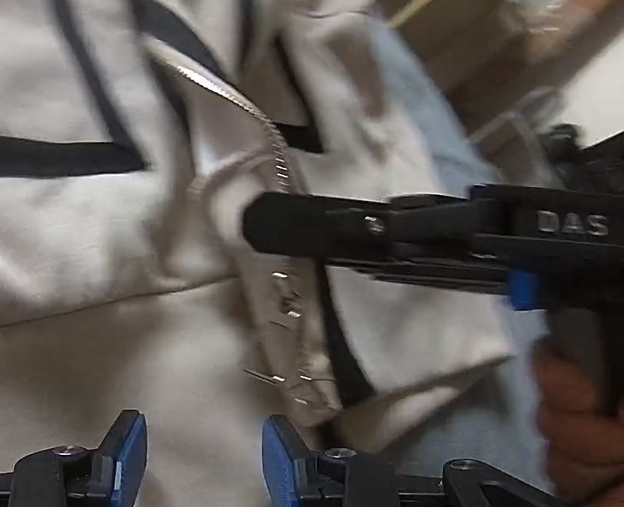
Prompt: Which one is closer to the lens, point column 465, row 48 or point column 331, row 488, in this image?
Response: point column 331, row 488

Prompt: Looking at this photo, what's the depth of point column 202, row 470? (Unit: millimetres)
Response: 167 millimetres

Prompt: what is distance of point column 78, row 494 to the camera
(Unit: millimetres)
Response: 85 millimetres

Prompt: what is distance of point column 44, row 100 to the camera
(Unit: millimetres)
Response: 178 millimetres

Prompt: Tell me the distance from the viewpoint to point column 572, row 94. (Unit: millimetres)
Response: 1448 millimetres

